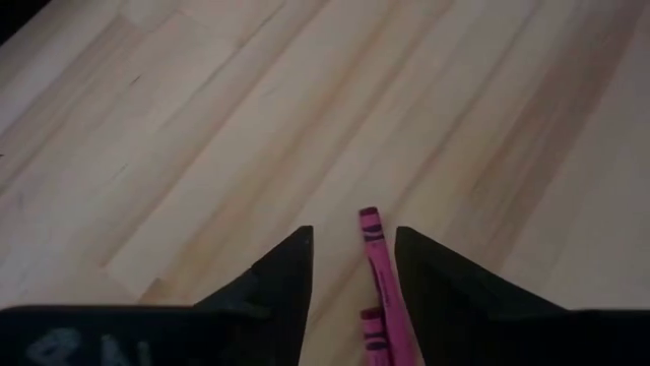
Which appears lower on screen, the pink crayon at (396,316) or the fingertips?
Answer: The pink crayon at (396,316)
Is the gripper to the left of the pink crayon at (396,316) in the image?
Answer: Yes
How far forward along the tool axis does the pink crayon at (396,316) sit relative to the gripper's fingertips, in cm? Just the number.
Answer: 1.0
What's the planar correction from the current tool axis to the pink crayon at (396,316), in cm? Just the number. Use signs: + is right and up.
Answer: 1.8, -3.9
